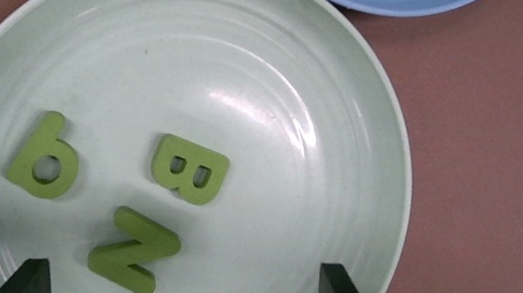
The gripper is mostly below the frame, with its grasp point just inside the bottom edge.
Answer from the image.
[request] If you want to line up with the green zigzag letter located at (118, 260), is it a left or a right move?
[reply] left
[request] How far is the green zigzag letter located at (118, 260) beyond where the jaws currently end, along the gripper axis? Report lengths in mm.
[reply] roughly 26 mm
